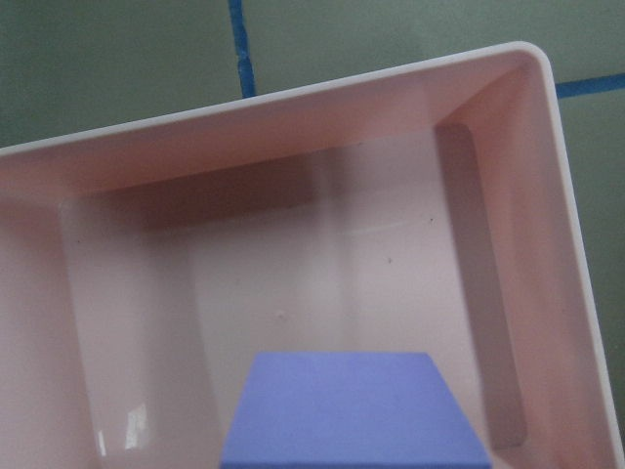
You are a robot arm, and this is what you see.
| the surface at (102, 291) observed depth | 331mm |
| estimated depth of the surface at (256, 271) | 320mm |
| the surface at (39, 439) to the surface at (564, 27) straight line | 439mm |
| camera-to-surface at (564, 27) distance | 305mm |
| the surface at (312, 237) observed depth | 317mm |
